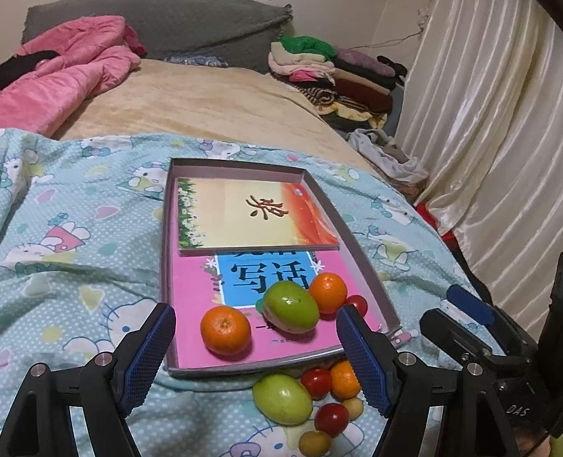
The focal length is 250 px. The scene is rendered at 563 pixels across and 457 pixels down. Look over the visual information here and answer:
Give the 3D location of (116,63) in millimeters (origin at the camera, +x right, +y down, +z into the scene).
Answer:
(-687, -731, 747)

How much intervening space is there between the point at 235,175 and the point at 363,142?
4.210 ft

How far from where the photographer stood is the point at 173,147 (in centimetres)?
41.0

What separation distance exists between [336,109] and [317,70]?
0.964 ft

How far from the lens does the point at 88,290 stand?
18.3 centimetres

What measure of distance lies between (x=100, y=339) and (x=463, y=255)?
1.62 metres

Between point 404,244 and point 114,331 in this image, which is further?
point 404,244

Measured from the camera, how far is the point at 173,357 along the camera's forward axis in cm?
16.4

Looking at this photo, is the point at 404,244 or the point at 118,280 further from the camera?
the point at 404,244

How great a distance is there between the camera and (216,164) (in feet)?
1.22

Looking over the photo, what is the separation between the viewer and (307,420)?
172 millimetres

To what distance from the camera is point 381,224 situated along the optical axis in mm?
429

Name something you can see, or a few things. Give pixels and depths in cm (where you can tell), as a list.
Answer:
- green fruit (292, 306): 20.4 cm
- shallow grey box (366, 263): 29.3 cm
- white curtain (510, 123)
- pink duvet (58, 82)
- cherry tomato (358, 304)

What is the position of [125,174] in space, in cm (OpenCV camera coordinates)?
(-22.7, -8.3, 31.7)

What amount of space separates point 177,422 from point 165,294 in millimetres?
111

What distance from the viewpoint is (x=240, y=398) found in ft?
0.55

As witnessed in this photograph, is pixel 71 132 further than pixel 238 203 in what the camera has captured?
Yes

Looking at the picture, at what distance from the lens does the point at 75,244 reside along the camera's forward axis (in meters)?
0.20
